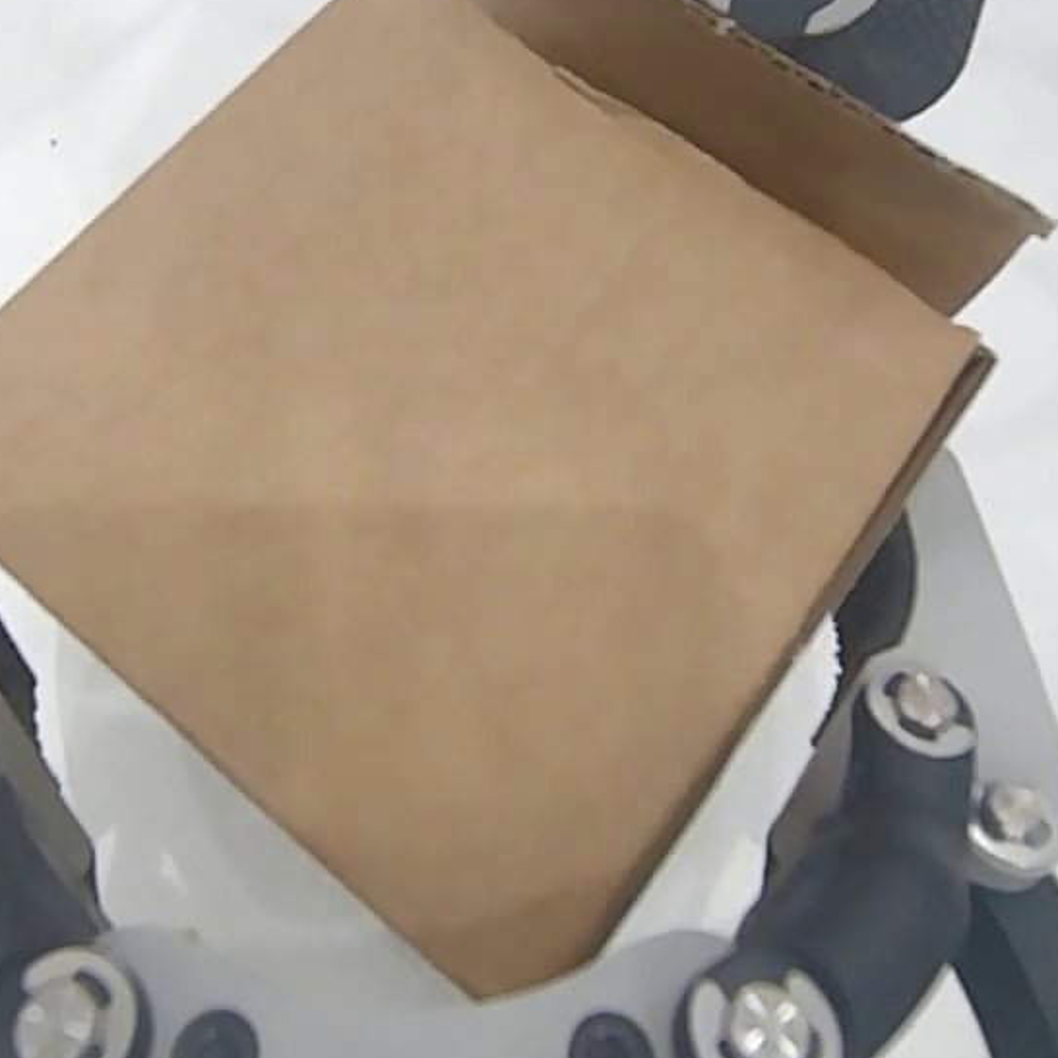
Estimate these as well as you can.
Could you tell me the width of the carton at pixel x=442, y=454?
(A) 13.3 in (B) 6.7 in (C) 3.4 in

C

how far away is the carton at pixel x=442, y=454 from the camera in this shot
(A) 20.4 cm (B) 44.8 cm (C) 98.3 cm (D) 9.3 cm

D

